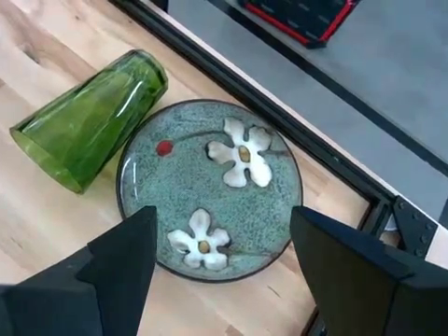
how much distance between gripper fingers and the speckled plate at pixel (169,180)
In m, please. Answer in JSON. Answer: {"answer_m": 0.245}
